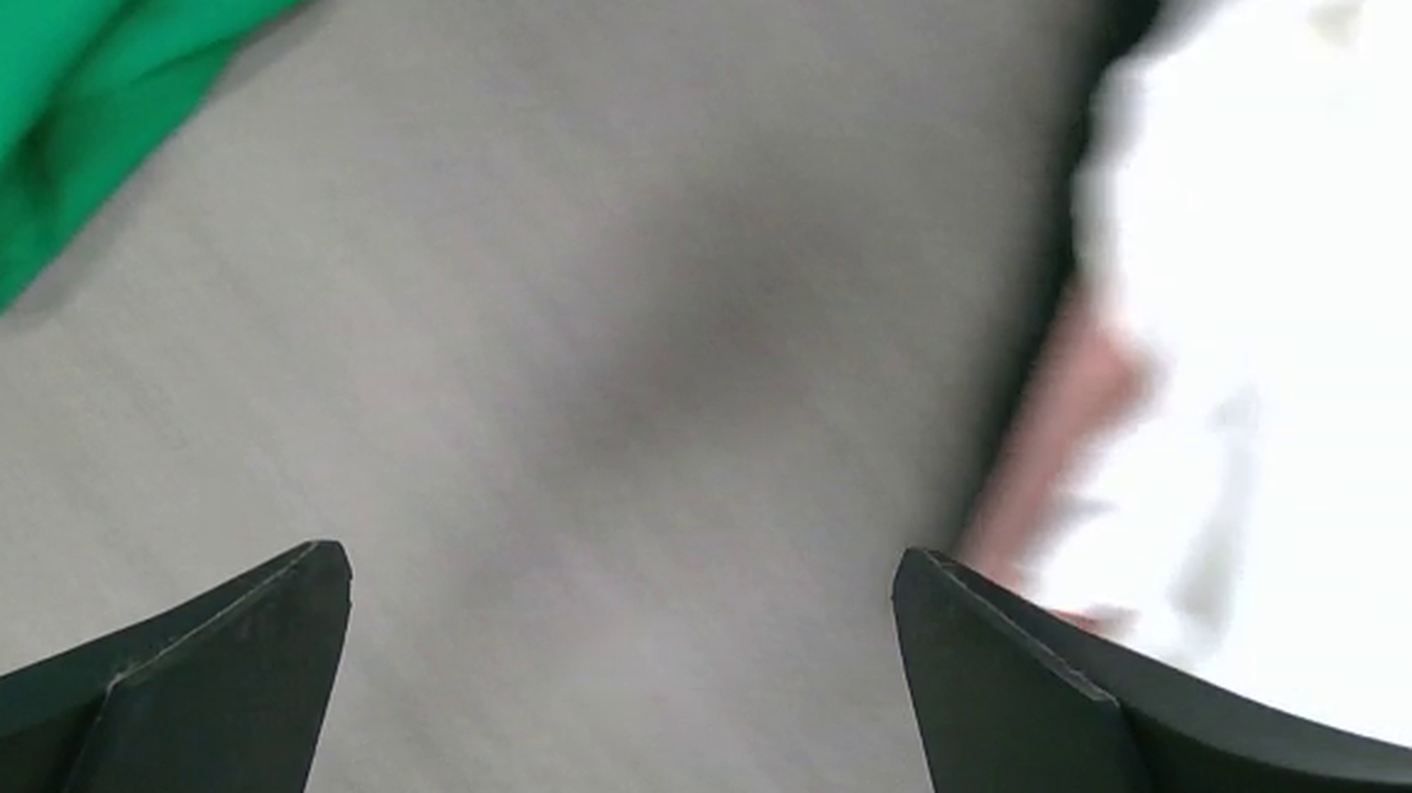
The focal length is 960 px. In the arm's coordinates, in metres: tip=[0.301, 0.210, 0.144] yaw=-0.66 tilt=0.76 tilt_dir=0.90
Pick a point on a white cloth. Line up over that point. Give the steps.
White cloth: at (1202, 157)
Spot straight below the gripper: (617, 460)
Gap right in the picture: about 0.124 m
Gap up in the picture: about 0.075 m
Picture right, in the arm's axes = (cos(yaw), sin(yaw)) = (cos(-0.66), sin(-0.66)) = (0.790, -0.613)
Picture up, in the arm's axes = (-sin(yaw), cos(yaw)) = (0.613, 0.790)
Move = gap right * picture right + gap up * picture up = 0.124 * (0.790, -0.613) + 0.075 * (0.613, 0.790) = (0.144, -0.017) m
New position = tip + move = (0.301, 0.210) + (0.144, -0.017) = (0.445, 0.193) m
Distance to move = sqrt(0.144^2 + (-0.017)^2) = 0.145 m
Lined up before the move (within 0.02 m)? 0.145 >= 0.02, so no
